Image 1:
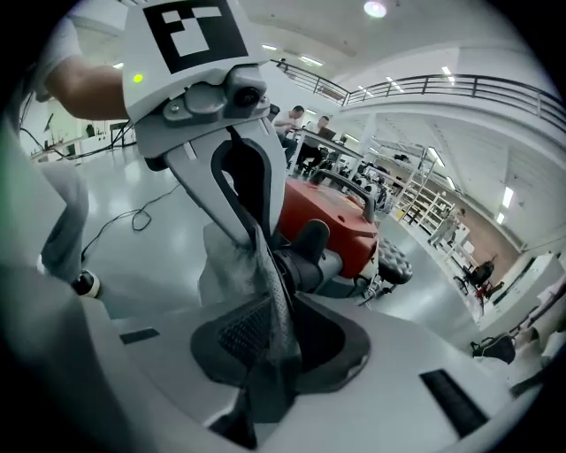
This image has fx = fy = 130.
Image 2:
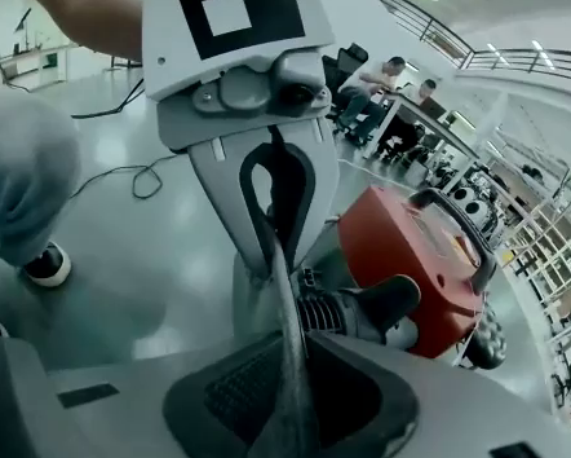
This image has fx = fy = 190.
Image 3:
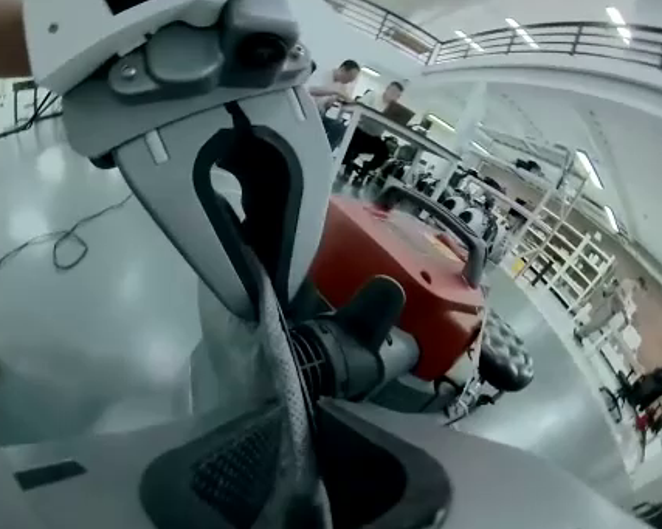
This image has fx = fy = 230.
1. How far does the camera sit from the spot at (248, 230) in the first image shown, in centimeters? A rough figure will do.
11
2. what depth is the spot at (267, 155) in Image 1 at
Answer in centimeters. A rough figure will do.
11
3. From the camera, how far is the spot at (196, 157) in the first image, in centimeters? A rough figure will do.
8
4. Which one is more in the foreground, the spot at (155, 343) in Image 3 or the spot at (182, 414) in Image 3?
spot at (182, 414) in Image 3
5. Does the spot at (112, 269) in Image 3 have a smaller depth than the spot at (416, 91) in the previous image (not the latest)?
yes
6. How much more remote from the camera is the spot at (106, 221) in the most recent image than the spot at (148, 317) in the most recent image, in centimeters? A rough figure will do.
16
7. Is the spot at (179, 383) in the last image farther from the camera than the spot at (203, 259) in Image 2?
no
